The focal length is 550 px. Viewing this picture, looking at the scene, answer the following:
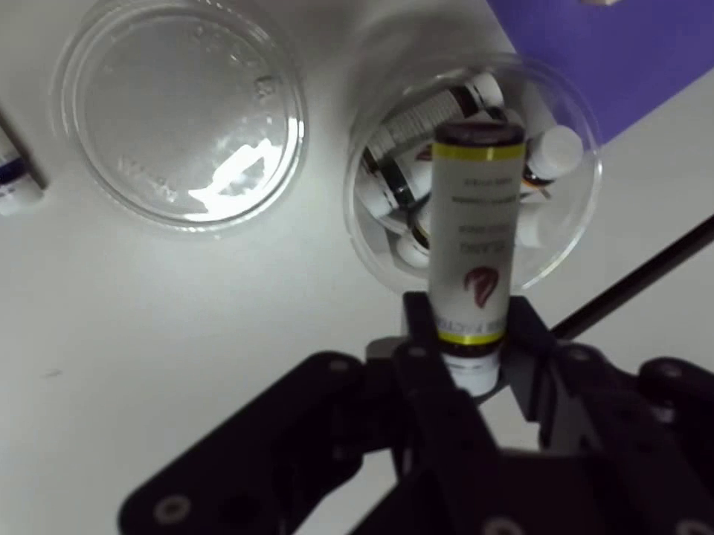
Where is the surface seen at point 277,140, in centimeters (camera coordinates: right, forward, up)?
(-4.2, 29.5, 6.8)

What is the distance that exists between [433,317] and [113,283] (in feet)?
0.758

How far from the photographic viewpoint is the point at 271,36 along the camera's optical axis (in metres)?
0.272

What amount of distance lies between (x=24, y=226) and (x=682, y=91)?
1.232 ft

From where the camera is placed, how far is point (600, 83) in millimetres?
304

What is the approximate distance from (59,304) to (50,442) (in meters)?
0.107

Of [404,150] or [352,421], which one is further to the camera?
[404,150]

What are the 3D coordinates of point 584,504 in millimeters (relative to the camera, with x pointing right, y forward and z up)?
(36, 84, -37)

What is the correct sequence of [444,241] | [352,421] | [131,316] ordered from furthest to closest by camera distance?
[131,316] > [444,241] > [352,421]

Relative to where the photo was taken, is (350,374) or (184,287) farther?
(184,287)

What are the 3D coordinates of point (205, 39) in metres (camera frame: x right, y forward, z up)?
(-0.074, 0.269, 0.112)

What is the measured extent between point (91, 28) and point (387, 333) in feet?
0.774

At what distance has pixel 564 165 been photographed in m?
0.248

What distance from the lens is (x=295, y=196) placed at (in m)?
0.310

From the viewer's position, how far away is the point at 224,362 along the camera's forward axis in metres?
0.354

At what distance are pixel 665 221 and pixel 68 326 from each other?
37.9 cm

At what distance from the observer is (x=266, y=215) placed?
313 millimetres

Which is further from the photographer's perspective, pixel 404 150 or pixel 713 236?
pixel 713 236

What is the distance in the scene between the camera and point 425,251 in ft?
0.915

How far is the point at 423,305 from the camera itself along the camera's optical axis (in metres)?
0.156

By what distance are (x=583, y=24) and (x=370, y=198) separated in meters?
0.147

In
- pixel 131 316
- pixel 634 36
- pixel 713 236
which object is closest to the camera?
pixel 634 36

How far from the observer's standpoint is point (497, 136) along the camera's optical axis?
14.2cm
